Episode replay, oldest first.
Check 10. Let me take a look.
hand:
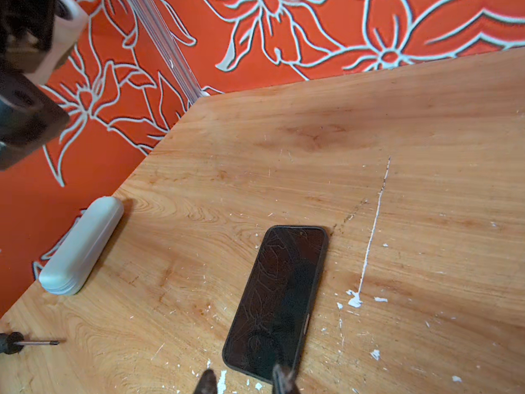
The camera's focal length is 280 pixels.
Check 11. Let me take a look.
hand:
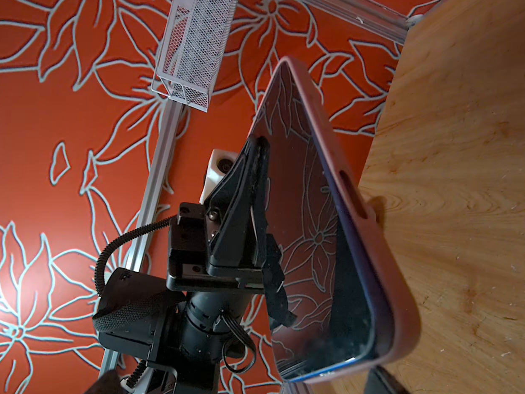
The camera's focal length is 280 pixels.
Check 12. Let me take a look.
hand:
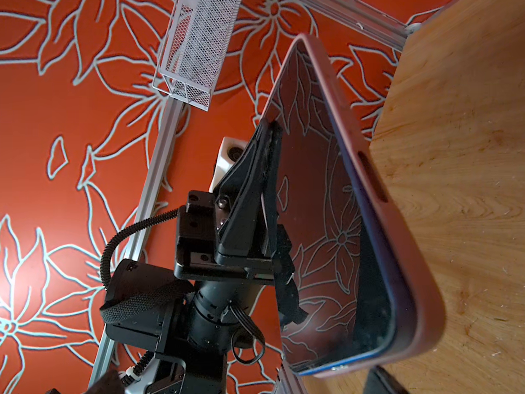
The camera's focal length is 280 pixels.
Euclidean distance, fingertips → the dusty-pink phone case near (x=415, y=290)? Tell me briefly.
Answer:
I estimate 59 millimeters.
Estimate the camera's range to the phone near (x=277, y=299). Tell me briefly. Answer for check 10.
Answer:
It's about 279 millimeters away.
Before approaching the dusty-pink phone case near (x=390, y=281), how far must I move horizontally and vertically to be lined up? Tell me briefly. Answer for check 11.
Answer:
Shift it 44 millimeters right and 33 millimeters up.
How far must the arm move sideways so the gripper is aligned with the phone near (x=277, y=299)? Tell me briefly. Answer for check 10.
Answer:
Roughly 29 millimeters right for the phone near (x=277, y=299).
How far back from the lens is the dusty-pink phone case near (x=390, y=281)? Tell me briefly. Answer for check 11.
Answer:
I'd estimate 89 millimeters.
